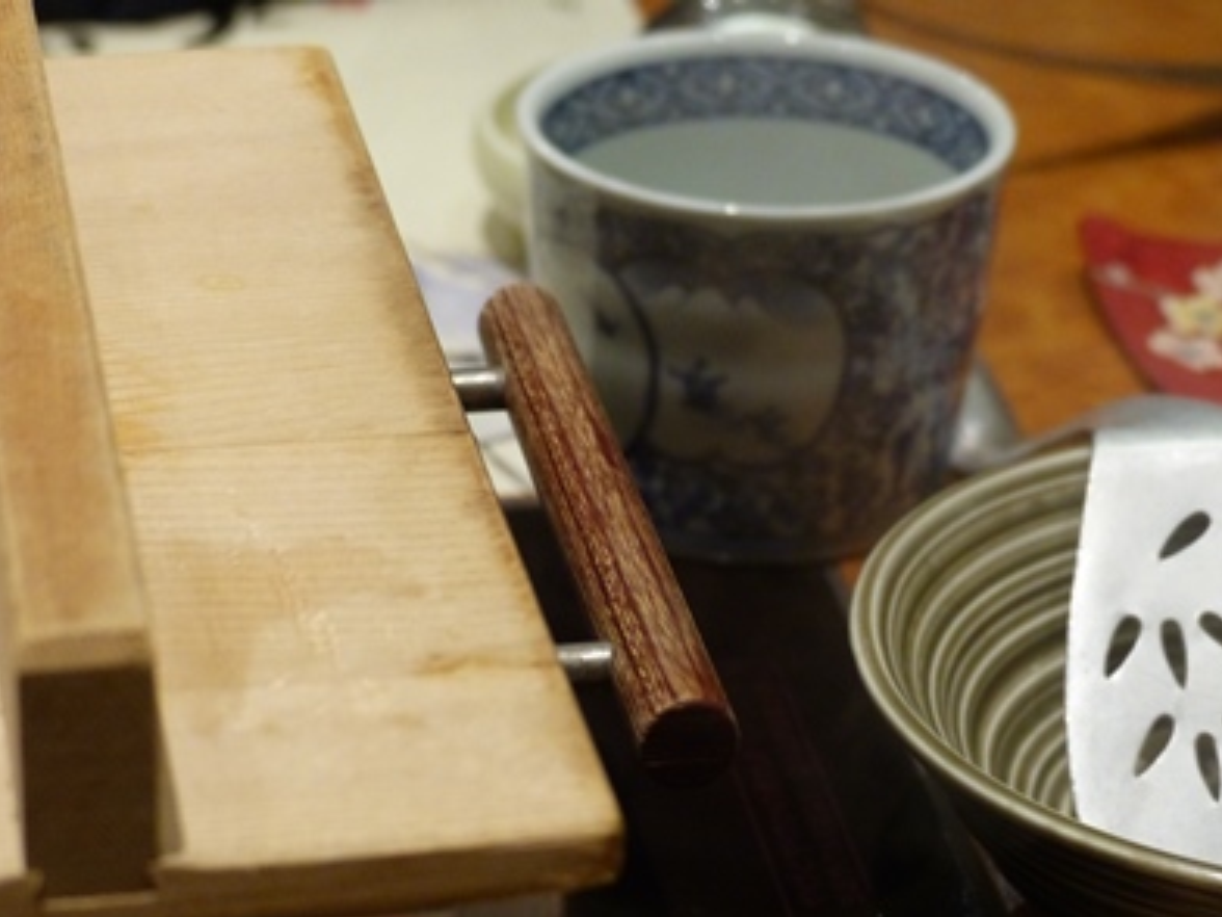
Looking at point (827, 98) and the dark wooden handle grip, the camera sits closer to the dark wooden handle grip.
From the camera's viewpoint, the farther of point (79, 534) and point (600, 110) is point (600, 110).
Of point (369, 572) and the blue and white teacup, the more remote from the camera is the blue and white teacup.
Straight-line distance, the dark wooden handle grip at (612, 541) to the blue and white teacup at (768, 269): 10.8 centimeters.
The direct distance between point (600, 110) and point (79, 534) works out to 21.8 centimeters.
